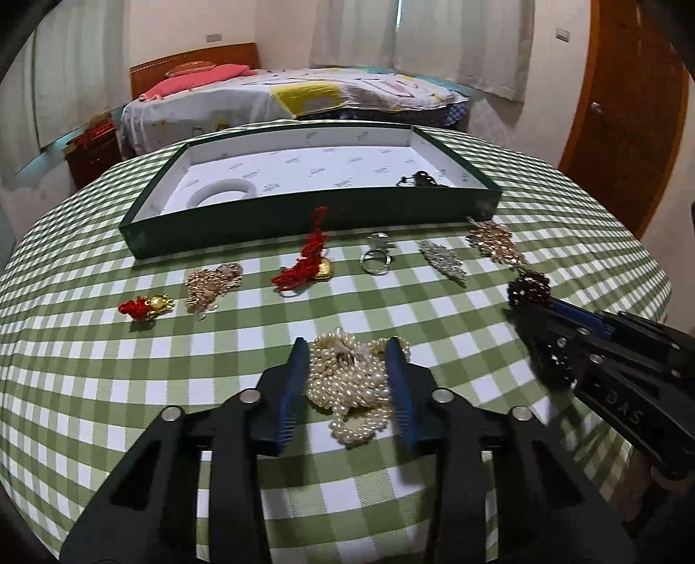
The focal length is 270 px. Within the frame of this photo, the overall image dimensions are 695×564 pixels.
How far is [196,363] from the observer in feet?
0.394

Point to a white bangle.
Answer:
[224,187]

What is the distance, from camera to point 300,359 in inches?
3.88

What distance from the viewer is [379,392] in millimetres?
111

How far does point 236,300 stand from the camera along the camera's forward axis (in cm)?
15.2

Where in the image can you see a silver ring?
(376, 260)

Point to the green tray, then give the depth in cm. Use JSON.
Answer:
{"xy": [282, 226], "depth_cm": 18.8}

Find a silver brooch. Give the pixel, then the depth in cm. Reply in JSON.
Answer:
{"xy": [443, 263], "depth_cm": 18.0}

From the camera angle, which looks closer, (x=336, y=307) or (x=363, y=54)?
(x=336, y=307)

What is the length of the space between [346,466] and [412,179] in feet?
0.891

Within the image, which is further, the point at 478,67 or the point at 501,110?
the point at 501,110

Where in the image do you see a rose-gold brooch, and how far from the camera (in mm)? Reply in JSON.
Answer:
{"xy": [213, 284], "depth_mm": 153}

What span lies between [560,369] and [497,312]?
5.9 cm

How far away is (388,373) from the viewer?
0.104m

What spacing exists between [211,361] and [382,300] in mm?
102

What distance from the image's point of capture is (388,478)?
8.8 centimetres

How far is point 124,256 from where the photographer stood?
6.86 inches

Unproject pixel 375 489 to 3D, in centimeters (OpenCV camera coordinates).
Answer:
(1.1, 8.6, 8.5)

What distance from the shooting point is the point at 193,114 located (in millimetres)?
662

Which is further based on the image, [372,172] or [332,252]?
[372,172]

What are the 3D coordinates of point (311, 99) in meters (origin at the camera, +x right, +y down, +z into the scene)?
(-0.089, -0.450, 0.552)

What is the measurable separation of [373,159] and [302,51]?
238.9 centimetres

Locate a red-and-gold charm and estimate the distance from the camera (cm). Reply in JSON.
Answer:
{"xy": [148, 306], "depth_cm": 13.3}
